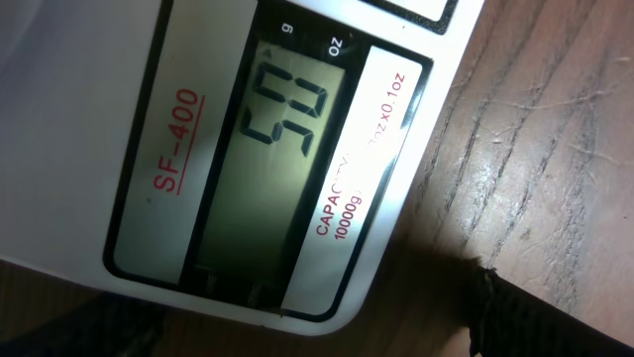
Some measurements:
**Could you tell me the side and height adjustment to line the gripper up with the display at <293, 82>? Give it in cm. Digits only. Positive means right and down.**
(-0.4, -6.0)

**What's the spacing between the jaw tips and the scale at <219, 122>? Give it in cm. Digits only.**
5.6

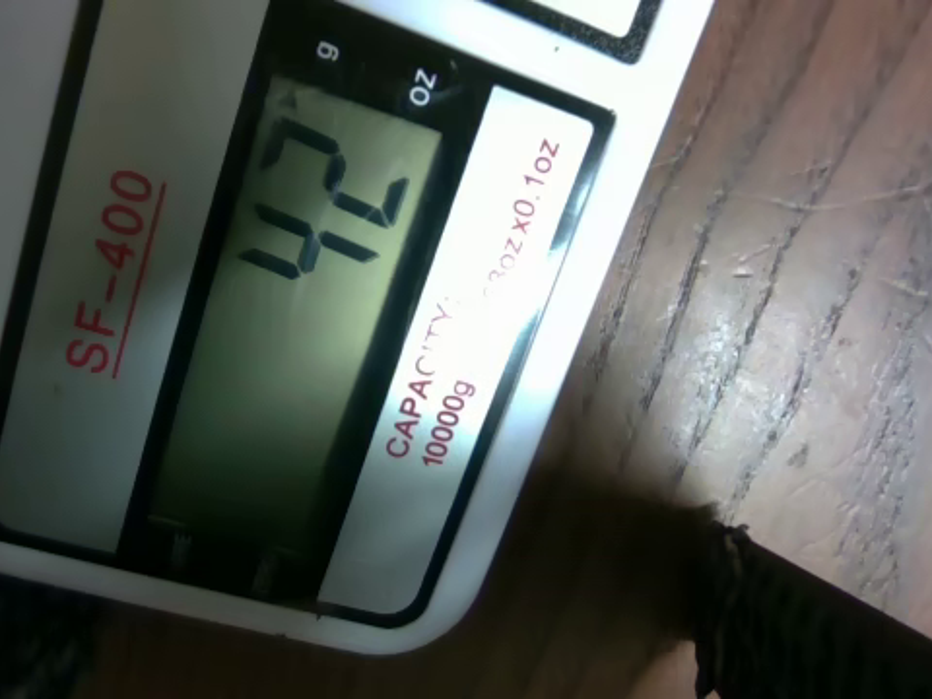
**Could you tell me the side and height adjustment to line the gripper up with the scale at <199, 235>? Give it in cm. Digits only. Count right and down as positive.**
(-2.1, -5.3)

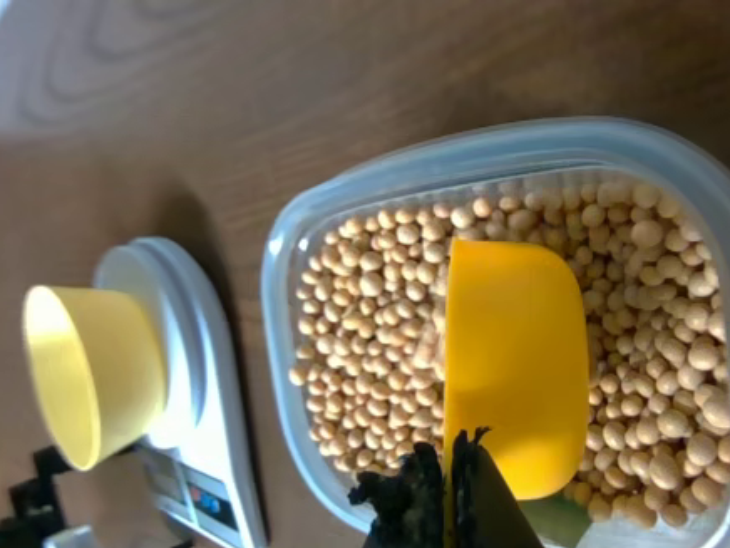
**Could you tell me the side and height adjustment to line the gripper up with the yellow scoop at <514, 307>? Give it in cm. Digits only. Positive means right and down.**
(1.9, -1.9)

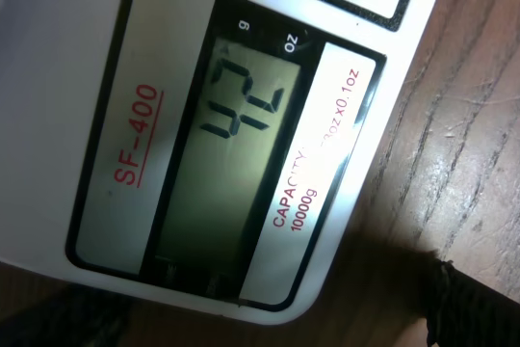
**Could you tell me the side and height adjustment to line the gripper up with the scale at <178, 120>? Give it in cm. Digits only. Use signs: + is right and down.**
(-2.2, -5.2)

